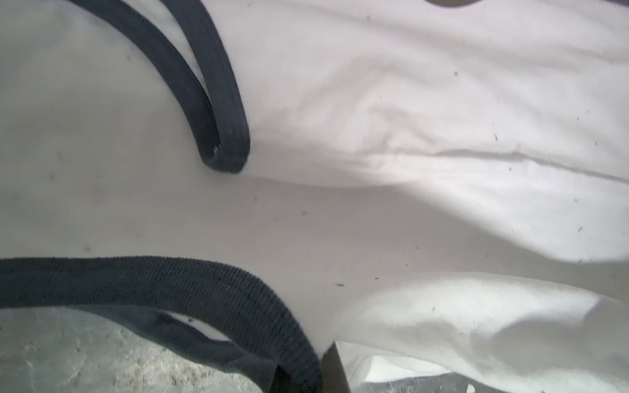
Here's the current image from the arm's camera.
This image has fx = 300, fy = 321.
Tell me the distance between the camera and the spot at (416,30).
198 millimetres
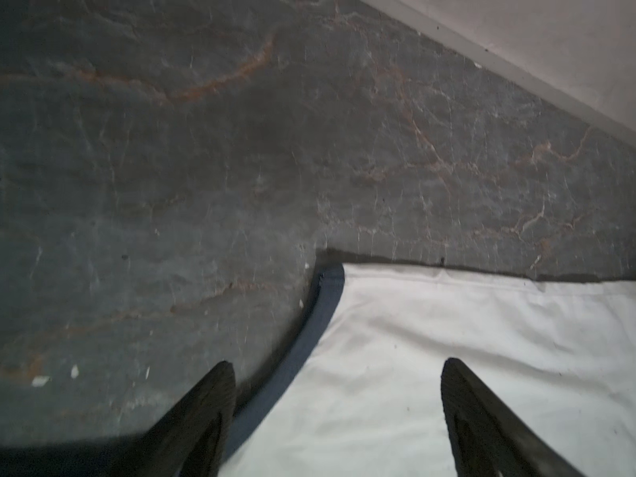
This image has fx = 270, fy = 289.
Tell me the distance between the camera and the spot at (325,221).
187 millimetres
